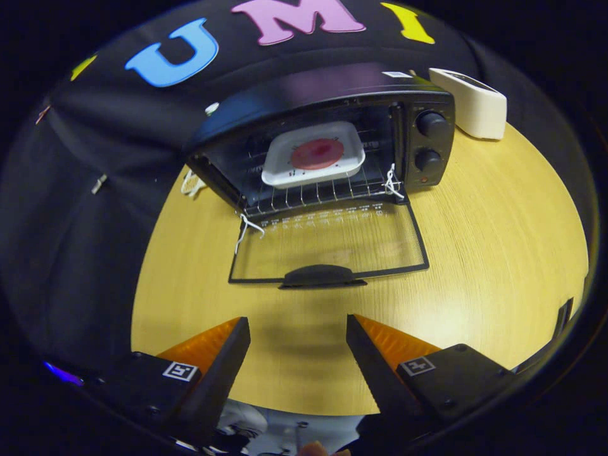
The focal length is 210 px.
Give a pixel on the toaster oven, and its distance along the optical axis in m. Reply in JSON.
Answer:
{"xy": [324, 139], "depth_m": 0.323}

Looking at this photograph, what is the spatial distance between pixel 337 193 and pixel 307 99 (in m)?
0.150

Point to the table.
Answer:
[489,221]

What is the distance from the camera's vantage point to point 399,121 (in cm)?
17.9

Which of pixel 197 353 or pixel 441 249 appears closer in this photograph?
pixel 197 353

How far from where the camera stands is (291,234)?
0.332 m

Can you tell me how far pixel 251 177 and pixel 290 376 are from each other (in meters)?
0.388

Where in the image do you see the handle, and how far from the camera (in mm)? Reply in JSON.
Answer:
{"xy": [322, 276], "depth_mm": 264}

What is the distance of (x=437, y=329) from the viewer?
193 millimetres

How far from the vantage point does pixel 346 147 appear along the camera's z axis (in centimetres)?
29.1

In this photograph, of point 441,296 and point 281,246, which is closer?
point 441,296

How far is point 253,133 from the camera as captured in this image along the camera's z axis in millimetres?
208

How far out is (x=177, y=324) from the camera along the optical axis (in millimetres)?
321

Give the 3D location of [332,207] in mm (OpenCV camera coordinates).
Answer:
(46, -38, 330)

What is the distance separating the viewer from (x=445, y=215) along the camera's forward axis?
0.269m

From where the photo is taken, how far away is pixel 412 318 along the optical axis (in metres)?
0.214

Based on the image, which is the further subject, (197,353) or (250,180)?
(250,180)

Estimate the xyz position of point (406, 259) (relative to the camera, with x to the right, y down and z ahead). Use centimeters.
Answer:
(13.7, 4.7, 24.9)

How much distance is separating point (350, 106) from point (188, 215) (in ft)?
1.535

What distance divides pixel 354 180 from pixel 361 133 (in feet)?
0.413
